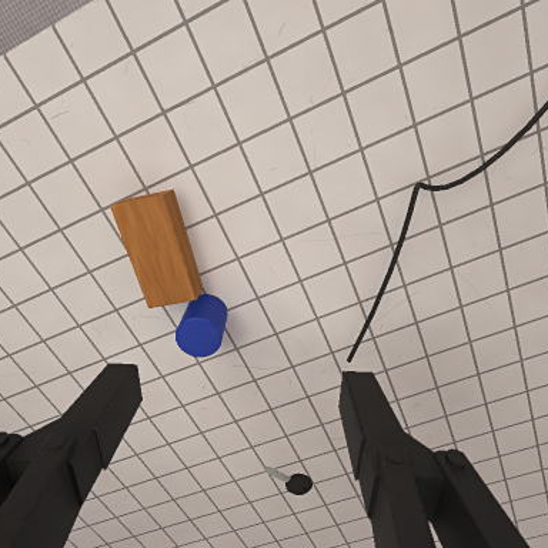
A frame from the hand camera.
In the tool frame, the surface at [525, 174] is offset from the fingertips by 17 cm right, 6 cm up and 13 cm forward.
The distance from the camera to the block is 21 cm.
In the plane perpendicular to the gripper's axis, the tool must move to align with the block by 6 cm left and 2 cm up.
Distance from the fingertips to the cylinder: 10 cm.
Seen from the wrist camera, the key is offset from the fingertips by 3 cm right.
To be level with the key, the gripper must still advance 13 cm.
